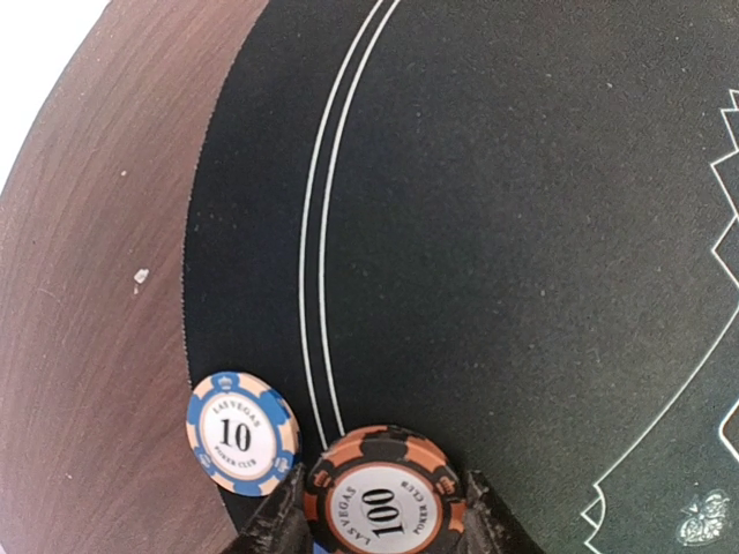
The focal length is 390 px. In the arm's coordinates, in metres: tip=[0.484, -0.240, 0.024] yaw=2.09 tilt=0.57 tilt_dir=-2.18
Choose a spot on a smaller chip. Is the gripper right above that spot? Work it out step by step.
Smaller chip: at (243, 426)
Where the gripper would land: (383, 489)
Offset right in the image ≈ -0.043 m
Offset up in the image ≈ 0.013 m
Image right, in the arm's axes = (cos(yaw), sin(yaw)) = (cos(2.09), sin(2.09)) = (-0.496, 0.868)
Image up, in the arm's axes = (-sin(yaw), cos(yaw)) = (-0.868, -0.496)
Move = offset right · image right + offset up · image up = -0.043 · (-0.496, 0.868) + 0.013 · (-0.868, -0.496) = (0.010, -0.044) m
New position = tip + move = (0.484, -0.240) + (0.010, -0.044) = (0.494, -0.284) m
Length of the move = √(0.010² + (-0.044)²) = 0.045 m
Lined up (within 0.02 m)? 0.045 ≥ 0.02, so no
